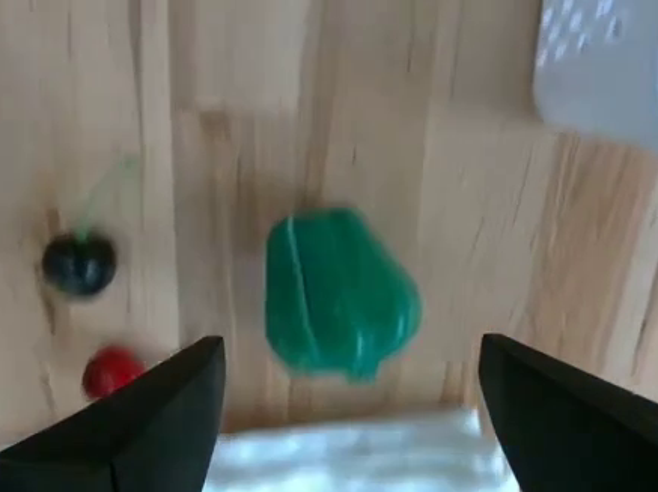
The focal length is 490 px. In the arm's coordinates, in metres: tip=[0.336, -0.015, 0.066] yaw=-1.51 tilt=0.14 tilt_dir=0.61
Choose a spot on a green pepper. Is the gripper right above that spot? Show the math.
Green pepper: at (339, 294)
Spot straight below the gripper: (357, 304)
Offset right in the picture ≈ -0.006 m
Offset up in the picture ≈ 0.002 m
Picture right, in the arm's axes = (cos(yaw), sin(yaw)) = (cos(-1.51), sin(-1.51)) = (0.061, -0.998)
Picture up, in the arm's axes = (-sin(yaw), cos(yaw)) = (0.998, 0.061)
Move = offset right × picture right + offset up × picture up = -0.006 × (0.061, -0.998) + 0.002 × (0.998, 0.061) = (0.002, 0.006) m
Target = tip + move = (0.336, -0.015) + (0.002, 0.006) = (0.338, -0.009) m
Distance to move = √(0.002² + 0.006²) = 0.006 m
Lined up (within 0.02 m)? 0.006 < 0.02, so yes
